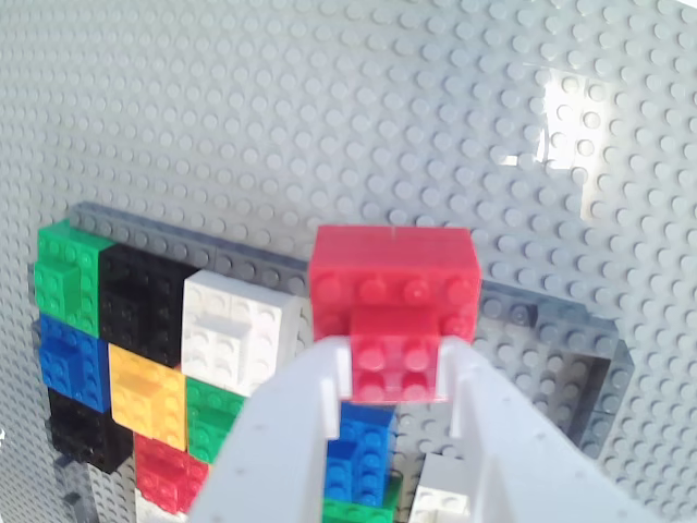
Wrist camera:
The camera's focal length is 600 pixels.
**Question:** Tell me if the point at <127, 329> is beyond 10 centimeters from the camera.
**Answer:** yep

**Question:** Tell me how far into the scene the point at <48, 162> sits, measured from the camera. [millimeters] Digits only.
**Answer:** 201

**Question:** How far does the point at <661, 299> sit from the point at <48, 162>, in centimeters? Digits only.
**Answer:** 22.8

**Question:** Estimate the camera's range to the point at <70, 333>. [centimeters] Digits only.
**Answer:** 18.8

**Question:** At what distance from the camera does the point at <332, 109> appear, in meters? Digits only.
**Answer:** 0.173

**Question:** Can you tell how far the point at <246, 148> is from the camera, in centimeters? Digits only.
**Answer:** 18.1

